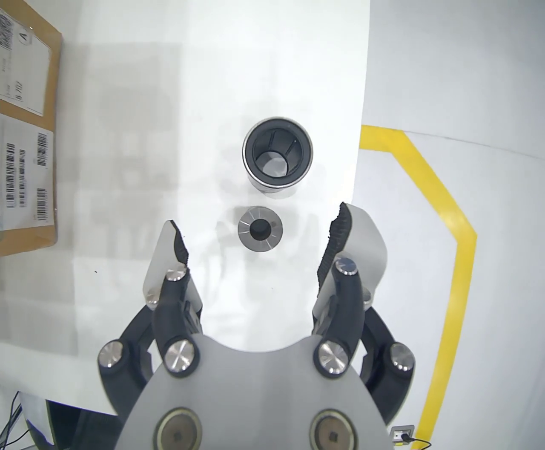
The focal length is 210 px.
[INFO] the small metal collet at (259, 230)/the dark sleeve at (278, 159) closer to camera: The small metal collet
[INFO] nearer item, the point at (474, 186) vs the point at (231, 51): The point at (231, 51)
[INFO] the point at (408, 325) camera distance: 32 inches
[INFO] the desk at (128, 179) depth (from camera): 8 inches
[INFO] the point at (343, 141) camera distance: 8 inches
